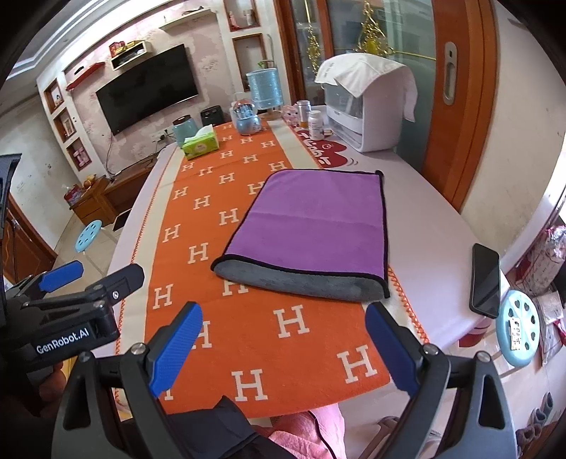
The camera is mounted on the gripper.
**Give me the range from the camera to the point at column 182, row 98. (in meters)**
1.659m

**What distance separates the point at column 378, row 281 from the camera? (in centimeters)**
29.4cm

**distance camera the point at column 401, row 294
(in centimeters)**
29.4cm

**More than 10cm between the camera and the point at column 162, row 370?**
nope

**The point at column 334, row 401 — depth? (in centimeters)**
21.7cm

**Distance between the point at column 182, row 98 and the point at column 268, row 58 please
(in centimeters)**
94.9cm

